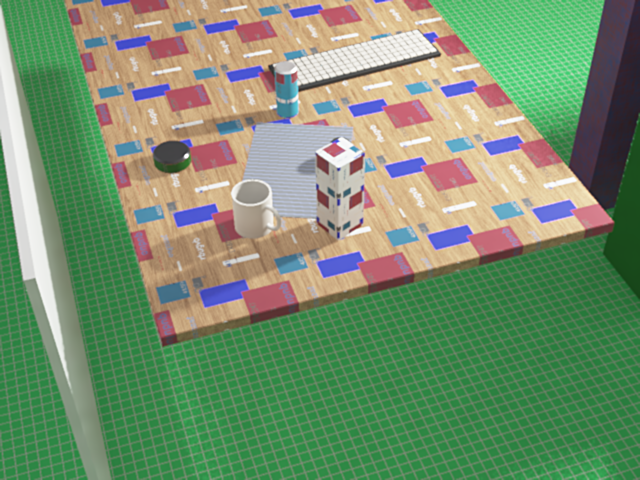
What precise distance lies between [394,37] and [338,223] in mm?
784

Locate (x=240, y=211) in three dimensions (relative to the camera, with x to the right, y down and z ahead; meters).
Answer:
(-0.163, -0.058, 1.952)

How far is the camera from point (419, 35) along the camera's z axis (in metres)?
2.54

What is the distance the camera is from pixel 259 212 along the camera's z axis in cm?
195.0

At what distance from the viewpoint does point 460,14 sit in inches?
176.11

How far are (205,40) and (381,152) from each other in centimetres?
66.7

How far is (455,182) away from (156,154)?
0.68 meters

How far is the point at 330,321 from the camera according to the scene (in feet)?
10.13

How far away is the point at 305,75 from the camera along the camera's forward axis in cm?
240.6

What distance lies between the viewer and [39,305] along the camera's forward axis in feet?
5.37

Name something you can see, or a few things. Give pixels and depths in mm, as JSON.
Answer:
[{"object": "box", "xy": [340, 188], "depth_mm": 1894}, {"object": "can", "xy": [172, 156], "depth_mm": 2145}]

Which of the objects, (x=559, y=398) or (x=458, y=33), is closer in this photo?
(x=559, y=398)

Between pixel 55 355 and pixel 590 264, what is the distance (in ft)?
6.84

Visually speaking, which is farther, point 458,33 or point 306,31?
point 458,33

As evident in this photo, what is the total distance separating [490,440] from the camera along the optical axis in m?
2.75

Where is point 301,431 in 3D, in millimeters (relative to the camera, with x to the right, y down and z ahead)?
(-54, 559, 2778)

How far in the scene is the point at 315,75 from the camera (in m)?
2.41

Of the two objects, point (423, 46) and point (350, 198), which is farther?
point (423, 46)
